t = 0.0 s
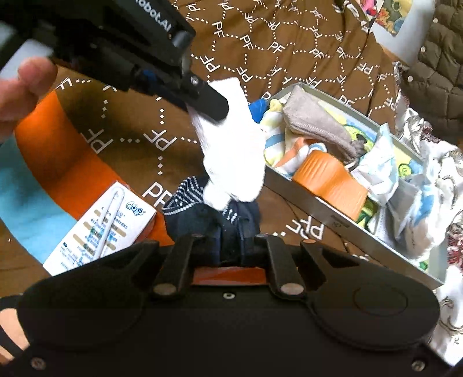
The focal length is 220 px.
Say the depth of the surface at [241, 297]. ~2.2 inches
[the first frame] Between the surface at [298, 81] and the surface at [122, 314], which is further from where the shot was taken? The surface at [298, 81]
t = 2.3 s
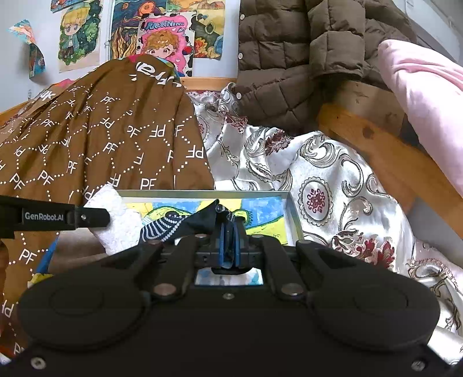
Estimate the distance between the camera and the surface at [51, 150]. ~12.7 inches
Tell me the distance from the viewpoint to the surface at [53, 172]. ~12.1 inches
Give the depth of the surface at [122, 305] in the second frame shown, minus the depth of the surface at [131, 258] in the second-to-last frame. -1.1 inches
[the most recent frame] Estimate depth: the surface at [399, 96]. ~8.4 inches
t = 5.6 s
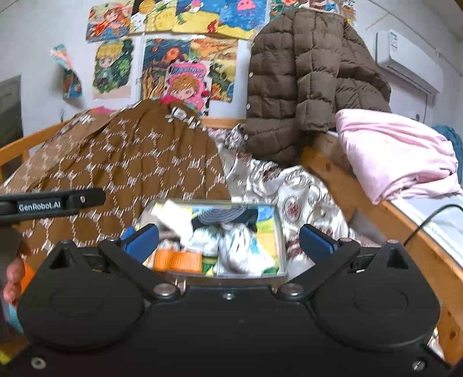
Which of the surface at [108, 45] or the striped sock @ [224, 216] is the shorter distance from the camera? The striped sock @ [224, 216]
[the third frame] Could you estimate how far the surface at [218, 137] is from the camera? ~46.9 inches
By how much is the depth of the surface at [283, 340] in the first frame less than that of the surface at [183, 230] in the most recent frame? 18.0 inches
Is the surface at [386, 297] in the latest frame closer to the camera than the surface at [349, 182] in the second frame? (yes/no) Yes
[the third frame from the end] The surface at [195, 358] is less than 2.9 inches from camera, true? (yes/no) Yes
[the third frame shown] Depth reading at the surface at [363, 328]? ~1.5 inches
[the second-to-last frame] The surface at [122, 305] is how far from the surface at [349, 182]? ~11.8 inches
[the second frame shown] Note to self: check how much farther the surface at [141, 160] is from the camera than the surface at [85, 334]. ~12.3 inches
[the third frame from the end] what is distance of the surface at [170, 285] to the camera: ~2.3 inches
